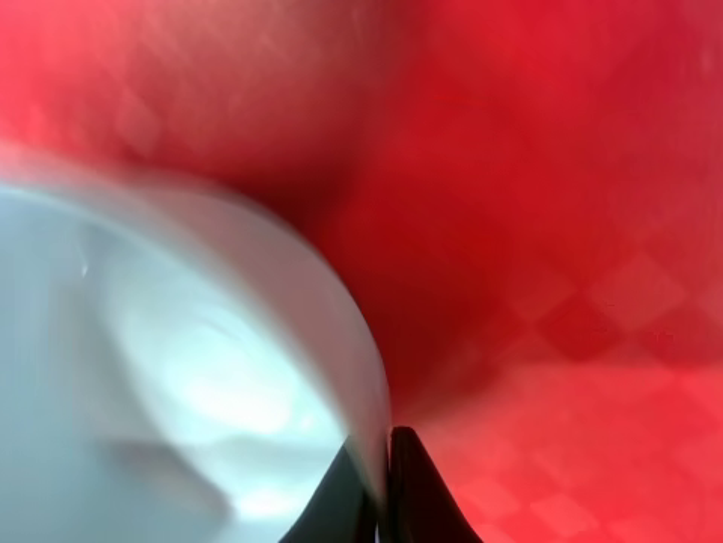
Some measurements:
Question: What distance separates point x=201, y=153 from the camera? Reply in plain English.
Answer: Looks like 114 mm.

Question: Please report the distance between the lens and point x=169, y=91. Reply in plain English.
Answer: Approximately 110 mm.

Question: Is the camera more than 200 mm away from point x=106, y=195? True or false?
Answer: False

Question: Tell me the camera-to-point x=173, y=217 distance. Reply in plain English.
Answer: Roughly 119 mm from the viewpoint.

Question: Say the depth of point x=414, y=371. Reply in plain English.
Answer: Maybe 116 mm.

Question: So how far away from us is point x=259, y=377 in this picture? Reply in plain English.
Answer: About 123 mm from the camera.

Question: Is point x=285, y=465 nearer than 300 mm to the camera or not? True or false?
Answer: True

